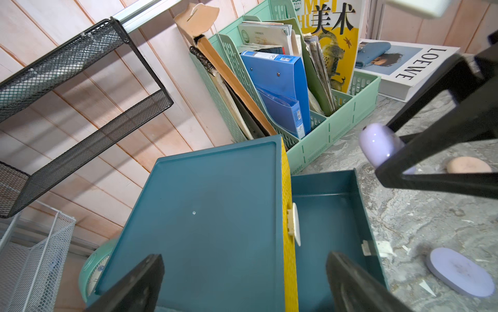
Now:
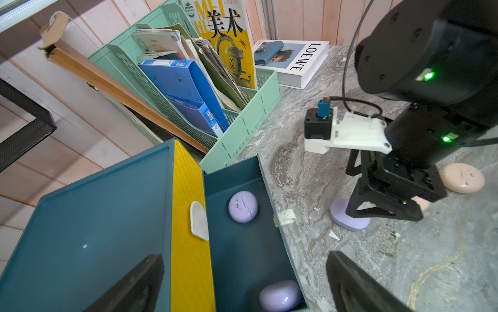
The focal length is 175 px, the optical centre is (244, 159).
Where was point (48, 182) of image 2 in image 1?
[148, 144]
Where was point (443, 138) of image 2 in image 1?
out of view
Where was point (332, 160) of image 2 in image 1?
[438, 196]
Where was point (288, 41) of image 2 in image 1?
[397, 43]
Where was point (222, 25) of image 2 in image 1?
[328, 20]
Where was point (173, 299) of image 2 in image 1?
[286, 298]
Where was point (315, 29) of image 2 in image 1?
[437, 31]
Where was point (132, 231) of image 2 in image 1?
[239, 214]
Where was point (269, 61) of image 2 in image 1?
[367, 64]
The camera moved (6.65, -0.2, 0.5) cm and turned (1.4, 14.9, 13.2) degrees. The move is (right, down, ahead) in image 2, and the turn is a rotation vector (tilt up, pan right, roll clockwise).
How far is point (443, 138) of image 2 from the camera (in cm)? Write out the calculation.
Same point in image 1: out of view, so can't triangulate
Depth ≈ 15.0 cm
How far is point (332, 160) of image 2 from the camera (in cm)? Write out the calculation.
Same point in image 1: (438, 196)
Lens distortion: small
With the camera's turn undone = (438, 196) rotated by (-1.4, -14.9, -13.2) degrees = (361, 161)
Parallax in x = 361 - 332 = 29 px
Pixels from centre = 361 - 244 = 117 px
Depth = (focal length · move right - pixels from centre · move ahead) / parallax = (175 · 6.65 - 117 · 0.5) / 29 = (1163.75 - 58.5) / 29 = 1105.25 / 29 = 38.1 cm
